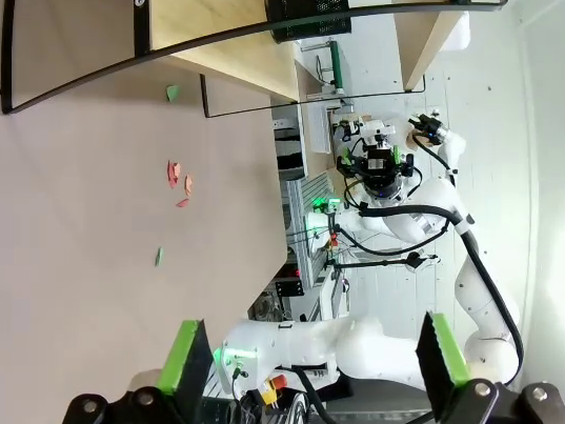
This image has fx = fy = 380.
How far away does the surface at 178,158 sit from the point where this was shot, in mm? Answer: 534 mm.
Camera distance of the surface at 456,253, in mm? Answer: 3531 mm.
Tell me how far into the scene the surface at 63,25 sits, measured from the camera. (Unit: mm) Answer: 309 mm.
